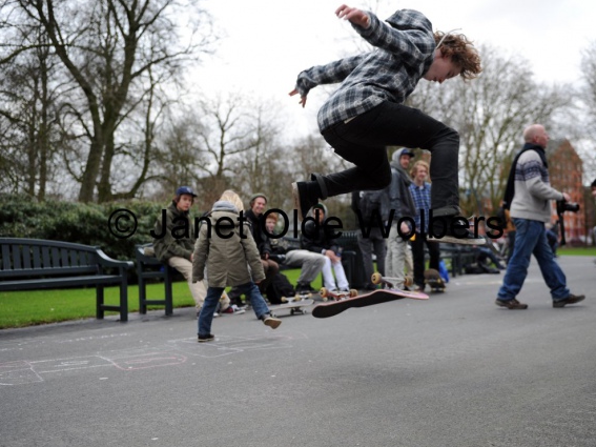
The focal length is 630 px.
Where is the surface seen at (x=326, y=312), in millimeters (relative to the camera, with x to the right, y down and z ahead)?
(222, 699, 4923)

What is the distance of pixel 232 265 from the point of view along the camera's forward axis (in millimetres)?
6634

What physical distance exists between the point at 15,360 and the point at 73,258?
3.49m

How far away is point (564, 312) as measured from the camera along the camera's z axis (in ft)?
25.1

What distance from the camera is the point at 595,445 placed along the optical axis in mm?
2764

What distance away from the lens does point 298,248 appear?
1114 cm

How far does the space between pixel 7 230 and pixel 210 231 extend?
867 centimetres

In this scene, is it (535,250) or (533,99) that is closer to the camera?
(535,250)

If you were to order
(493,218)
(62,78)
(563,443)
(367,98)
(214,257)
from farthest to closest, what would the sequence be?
(62,78) → (214,257) → (493,218) → (367,98) → (563,443)

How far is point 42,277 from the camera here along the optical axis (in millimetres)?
14605

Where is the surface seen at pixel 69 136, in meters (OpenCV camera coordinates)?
(-6.44, -2.46, 17.88)

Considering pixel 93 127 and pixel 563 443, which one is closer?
pixel 563 443

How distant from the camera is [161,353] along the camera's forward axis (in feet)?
18.4

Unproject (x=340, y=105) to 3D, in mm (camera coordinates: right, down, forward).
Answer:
(267, -748, 4001)

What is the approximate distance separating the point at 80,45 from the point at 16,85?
181 inches

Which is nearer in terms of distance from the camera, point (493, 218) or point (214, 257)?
point (493, 218)

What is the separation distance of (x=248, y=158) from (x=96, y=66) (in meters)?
18.9

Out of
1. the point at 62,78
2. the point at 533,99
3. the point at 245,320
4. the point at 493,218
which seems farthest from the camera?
the point at 533,99

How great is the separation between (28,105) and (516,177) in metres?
12.6

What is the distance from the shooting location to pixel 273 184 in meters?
39.7

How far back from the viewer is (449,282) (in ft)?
46.0

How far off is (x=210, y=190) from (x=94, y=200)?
789 cm

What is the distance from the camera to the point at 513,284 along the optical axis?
330 inches
